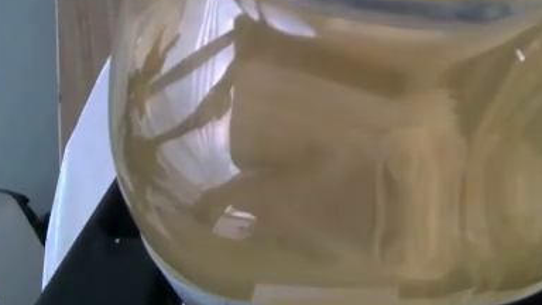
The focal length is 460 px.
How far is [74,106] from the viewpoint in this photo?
0.240 metres

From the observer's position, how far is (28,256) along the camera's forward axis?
733 mm

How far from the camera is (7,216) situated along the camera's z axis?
0.754 m

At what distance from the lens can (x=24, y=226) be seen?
2.499 ft
